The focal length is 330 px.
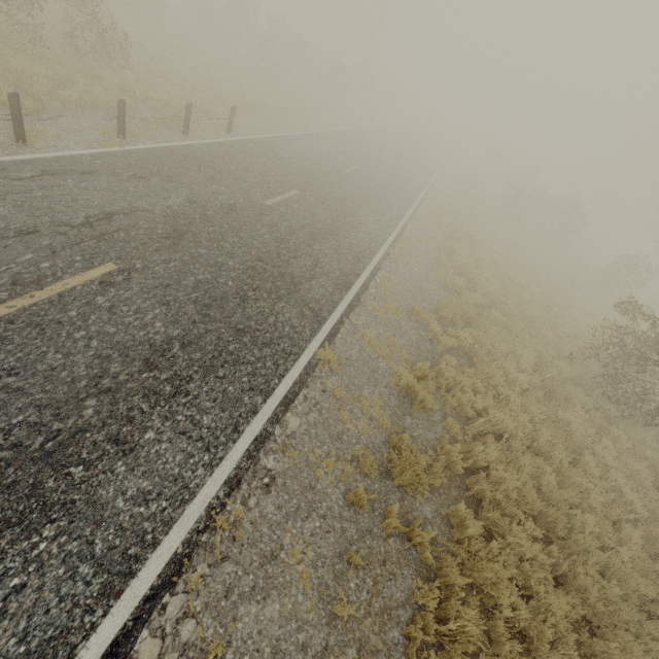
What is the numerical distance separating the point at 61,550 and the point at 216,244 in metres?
5.85

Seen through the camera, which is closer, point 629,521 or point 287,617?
point 287,617

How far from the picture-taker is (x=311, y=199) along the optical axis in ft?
37.8

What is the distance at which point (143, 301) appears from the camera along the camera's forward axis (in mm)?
5469

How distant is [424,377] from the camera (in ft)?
24.3

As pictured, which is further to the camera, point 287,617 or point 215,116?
point 215,116

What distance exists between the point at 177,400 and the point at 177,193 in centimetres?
592

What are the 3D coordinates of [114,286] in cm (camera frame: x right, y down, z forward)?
(-353, -70, 542)

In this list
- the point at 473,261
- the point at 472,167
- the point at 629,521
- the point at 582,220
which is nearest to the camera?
the point at 629,521

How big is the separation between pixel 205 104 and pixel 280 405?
14.2 meters

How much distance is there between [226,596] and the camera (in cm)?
356

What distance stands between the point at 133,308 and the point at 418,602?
18.9 feet

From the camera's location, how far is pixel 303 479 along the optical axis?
15.8 ft

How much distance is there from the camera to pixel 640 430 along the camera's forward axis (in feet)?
31.6

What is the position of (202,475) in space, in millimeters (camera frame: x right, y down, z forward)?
(-1593, 1826, 4129)

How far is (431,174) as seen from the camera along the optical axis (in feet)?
83.1

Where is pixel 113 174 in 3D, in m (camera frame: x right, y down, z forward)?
(-5.04, -3.62, 7.70)

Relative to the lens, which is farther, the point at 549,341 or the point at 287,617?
the point at 549,341

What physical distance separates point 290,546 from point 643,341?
1153 centimetres

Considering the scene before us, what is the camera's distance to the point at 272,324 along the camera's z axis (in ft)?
21.2

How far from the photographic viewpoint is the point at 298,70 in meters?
29.8

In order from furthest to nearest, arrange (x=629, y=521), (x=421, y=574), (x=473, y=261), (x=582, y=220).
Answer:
(x=582, y=220)
(x=473, y=261)
(x=629, y=521)
(x=421, y=574)

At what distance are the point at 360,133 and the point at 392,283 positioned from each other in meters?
19.5
